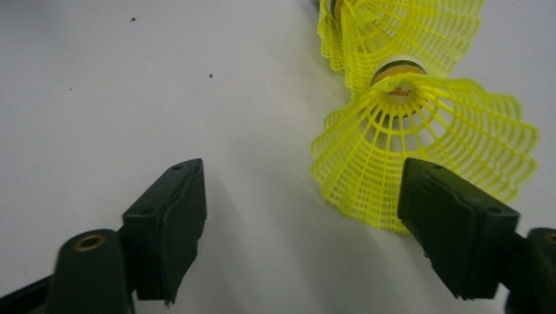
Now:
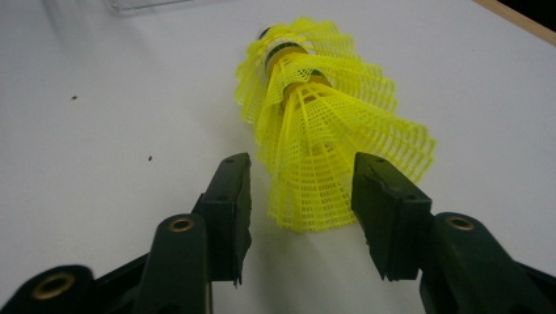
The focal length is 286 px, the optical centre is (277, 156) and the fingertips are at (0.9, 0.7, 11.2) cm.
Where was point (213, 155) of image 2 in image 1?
[281, 86]
